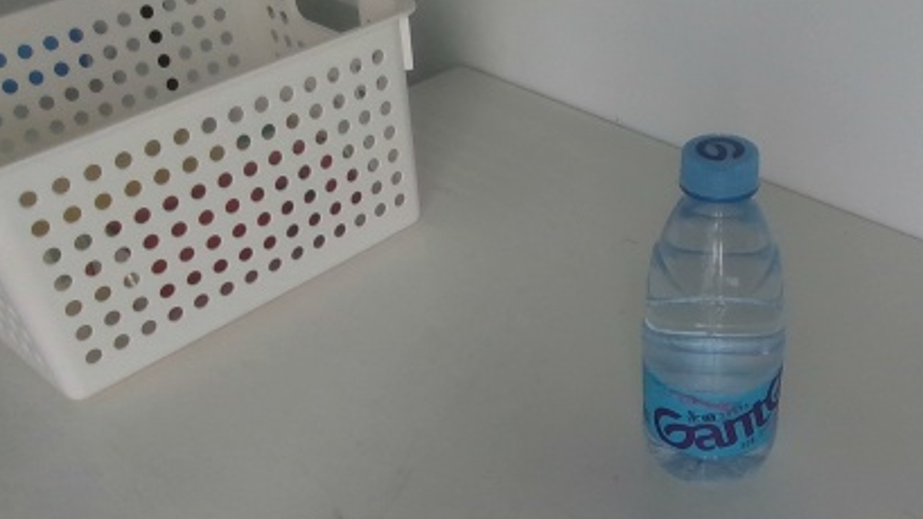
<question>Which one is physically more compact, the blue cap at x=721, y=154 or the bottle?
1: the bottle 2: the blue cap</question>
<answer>2: the blue cap</answer>
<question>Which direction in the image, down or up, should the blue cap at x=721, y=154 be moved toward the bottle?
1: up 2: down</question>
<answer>2: down</answer>
